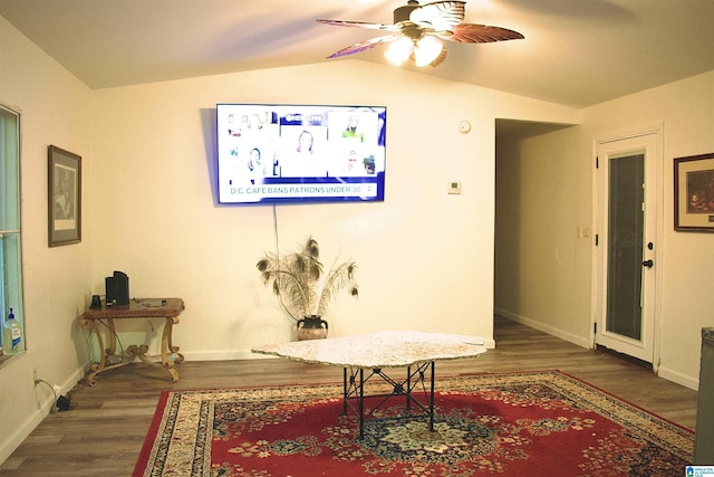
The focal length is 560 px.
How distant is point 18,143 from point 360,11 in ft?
7.31

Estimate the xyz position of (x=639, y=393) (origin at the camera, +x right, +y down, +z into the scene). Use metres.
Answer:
(2.04, 1.12, 4.05)

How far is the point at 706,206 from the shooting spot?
161 inches

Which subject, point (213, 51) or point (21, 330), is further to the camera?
point (213, 51)

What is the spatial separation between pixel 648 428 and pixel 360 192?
112 inches

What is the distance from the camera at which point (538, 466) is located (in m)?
2.87

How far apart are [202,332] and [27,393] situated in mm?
1733

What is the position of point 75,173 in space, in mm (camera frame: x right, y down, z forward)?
(-2149, -494, 4293)

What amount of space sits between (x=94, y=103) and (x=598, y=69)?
411 centimetres

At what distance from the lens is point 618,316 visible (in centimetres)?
508

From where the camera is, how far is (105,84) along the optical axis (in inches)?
183

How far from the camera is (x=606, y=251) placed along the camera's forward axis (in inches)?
206

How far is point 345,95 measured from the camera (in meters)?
5.09

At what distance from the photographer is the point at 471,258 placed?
539 cm

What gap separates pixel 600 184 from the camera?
5289 mm

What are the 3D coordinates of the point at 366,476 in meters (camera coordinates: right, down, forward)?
(0.05, 1.16, 2.75)

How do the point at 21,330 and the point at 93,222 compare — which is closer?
the point at 21,330

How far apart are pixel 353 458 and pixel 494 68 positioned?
3322 millimetres

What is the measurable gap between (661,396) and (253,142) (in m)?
3.68

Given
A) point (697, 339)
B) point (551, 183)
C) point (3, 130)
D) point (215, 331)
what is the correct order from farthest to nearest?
point (551, 183)
point (215, 331)
point (697, 339)
point (3, 130)

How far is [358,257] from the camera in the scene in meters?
5.17

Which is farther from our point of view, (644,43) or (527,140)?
(527,140)

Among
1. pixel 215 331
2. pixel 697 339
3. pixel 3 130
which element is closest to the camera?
pixel 3 130
